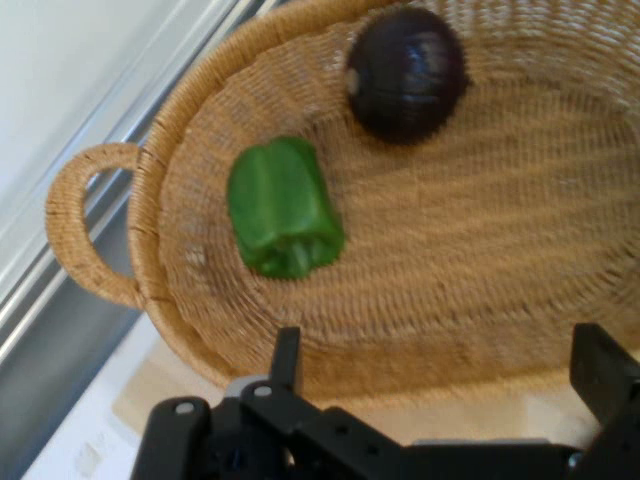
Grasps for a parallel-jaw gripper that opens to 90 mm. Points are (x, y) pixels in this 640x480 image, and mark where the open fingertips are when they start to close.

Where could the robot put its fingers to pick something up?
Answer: [[227, 229], [347, 190]]

